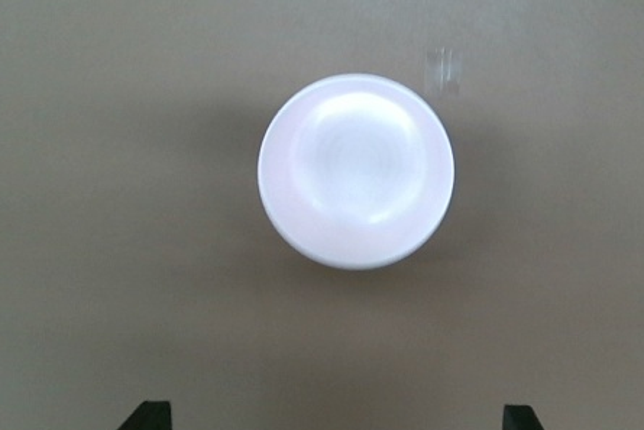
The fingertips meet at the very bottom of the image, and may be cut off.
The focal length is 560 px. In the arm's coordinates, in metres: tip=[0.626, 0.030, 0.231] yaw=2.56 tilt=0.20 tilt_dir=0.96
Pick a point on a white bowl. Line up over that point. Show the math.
White bowl: pixel (356, 161)
Going straight down, the gripper lands at: (361, 198)
Error right in the image: about -0.003 m
Error up in the image: about 0.026 m
Image right, in the arm's axes = (cos(yaw), sin(yaw)) = (cos(2.56), sin(2.56)) = (-0.836, 0.549)
Image up, in the arm's axes = (-sin(yaw), cos(yaw)) = (-0.549, -0.836)
Move = error right * image right + error up * image up = -0.003 * (-0.836, 0.549) + 0.026 * (-0.549, -0.836) = (-0.012, -0.023) m
Target = tip + move = (0.626, 0.030) + (-0.012, -0.023) = (0.614, 0.007) m
Length of the move = sqrt((-0.012)^2 + (-0.023)^2) = 0.026 m
Lined up before the move (within 0.02 m)? 0.026 >= 0.02, so no
